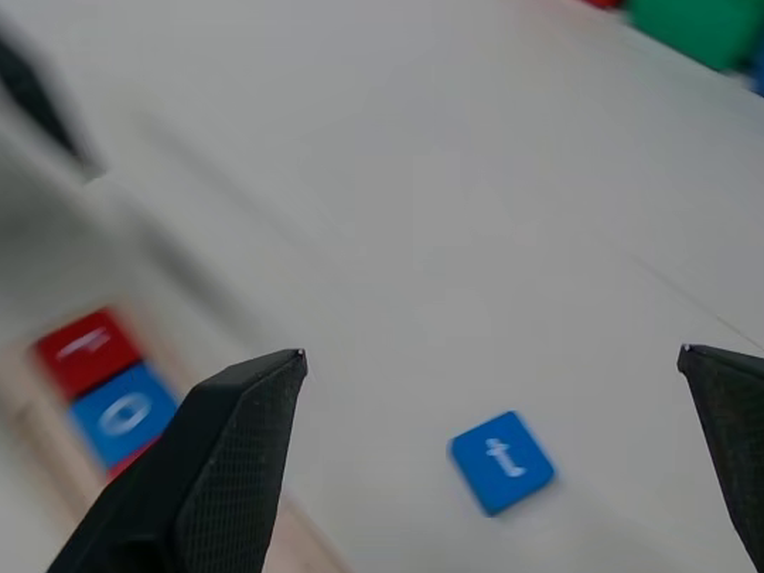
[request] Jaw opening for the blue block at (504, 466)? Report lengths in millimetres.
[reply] 30 millimetres
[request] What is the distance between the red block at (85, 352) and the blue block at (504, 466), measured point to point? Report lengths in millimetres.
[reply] 158 millimetres
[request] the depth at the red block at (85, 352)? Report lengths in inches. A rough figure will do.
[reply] 8 inches
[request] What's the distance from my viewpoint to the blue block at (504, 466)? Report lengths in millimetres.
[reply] 210 millimetres
